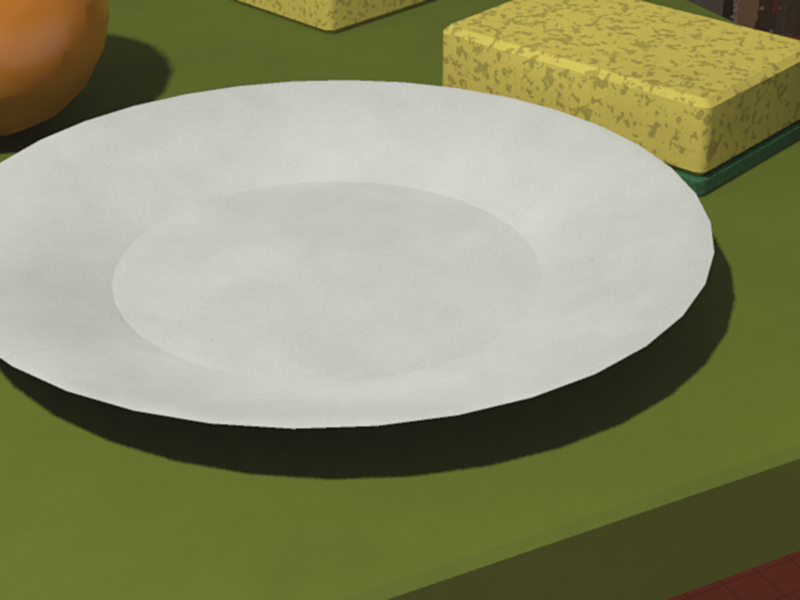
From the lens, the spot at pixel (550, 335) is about 0.37 m away.
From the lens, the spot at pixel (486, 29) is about 0.50 m away.
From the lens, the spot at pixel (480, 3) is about 0.61 m away.
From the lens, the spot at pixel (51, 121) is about 0.51 m away.
